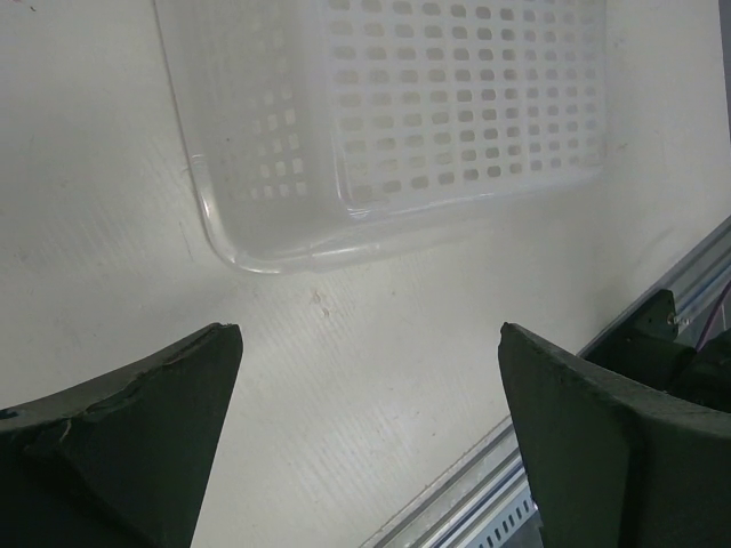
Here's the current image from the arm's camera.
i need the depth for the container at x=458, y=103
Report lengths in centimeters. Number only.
33.4
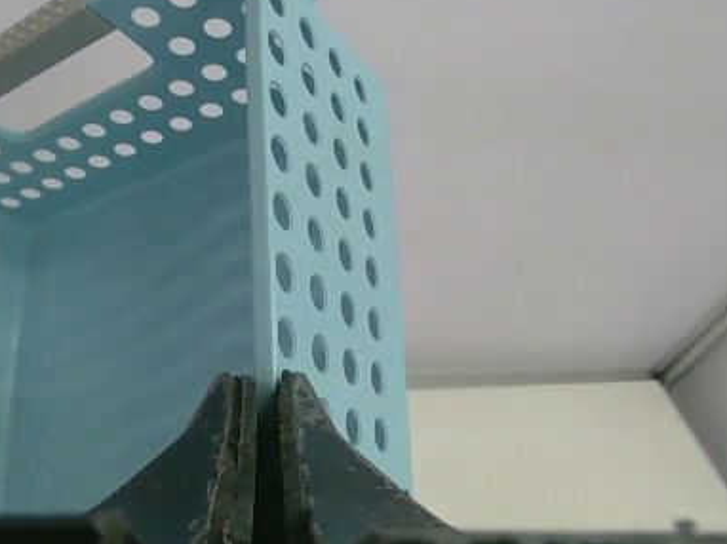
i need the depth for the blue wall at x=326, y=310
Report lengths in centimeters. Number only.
17.4
